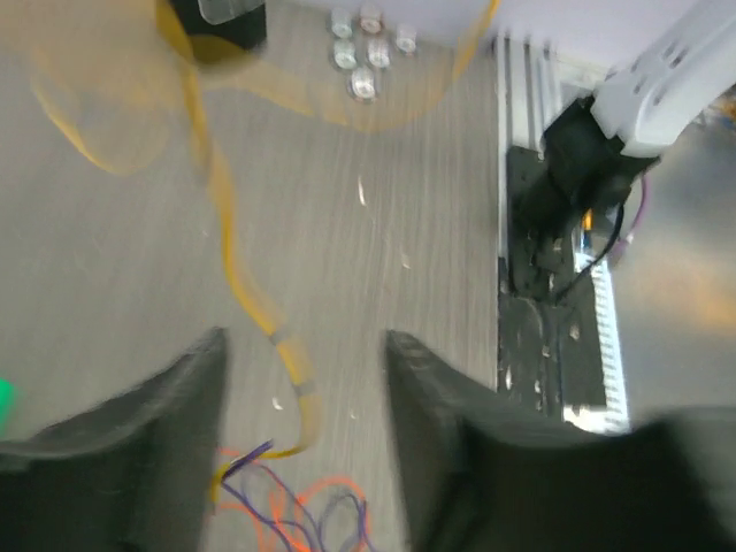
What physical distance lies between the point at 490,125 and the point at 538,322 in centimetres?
26.1

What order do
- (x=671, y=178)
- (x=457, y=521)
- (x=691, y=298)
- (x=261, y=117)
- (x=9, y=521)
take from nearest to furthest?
(x=9, y=521) < (x=457, y=521) < (x=261, y=117) < (x=691, y=298) < (x=671, y=178)

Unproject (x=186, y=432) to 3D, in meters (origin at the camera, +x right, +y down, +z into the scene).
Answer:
(-0.034, 0.029, 0.089)

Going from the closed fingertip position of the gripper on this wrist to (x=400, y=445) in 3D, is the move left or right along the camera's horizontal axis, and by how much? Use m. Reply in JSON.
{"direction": "right", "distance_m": 0.025}

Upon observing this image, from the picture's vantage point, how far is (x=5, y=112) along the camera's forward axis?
45.0 centimetres

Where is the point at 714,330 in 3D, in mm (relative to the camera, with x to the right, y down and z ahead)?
(367, 58, 561)

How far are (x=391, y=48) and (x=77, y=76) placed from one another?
1.239 feet

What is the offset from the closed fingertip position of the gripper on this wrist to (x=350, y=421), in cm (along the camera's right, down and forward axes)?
(0.2, 10.1, 26.0)

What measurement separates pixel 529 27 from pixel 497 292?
0.42 metres

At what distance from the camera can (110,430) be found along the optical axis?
0.230ft

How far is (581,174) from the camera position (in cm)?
44.7

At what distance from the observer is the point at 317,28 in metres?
0.63

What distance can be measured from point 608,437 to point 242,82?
0.58 meters

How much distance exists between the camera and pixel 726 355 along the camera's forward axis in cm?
54.8

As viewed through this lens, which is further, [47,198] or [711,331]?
[711,331]

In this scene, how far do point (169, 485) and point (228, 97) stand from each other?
526 mm

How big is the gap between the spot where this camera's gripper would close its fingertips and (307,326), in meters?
0.29

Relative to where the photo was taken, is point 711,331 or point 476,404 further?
point 711,331

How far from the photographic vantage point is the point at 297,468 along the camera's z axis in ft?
1.25

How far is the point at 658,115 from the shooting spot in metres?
0.40

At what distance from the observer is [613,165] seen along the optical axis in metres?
0.43

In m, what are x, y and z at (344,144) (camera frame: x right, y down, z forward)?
(-0.027, -0.145, 0.547)

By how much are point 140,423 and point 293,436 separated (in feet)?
1.09

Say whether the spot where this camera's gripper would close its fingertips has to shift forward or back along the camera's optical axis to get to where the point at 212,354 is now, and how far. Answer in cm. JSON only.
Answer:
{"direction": "back", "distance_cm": 3.2}

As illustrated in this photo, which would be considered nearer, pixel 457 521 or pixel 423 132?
pixel 457 521

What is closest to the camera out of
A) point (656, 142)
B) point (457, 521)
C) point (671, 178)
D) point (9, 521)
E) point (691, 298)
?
point (9, 521)

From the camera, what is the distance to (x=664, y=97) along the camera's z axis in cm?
39.1
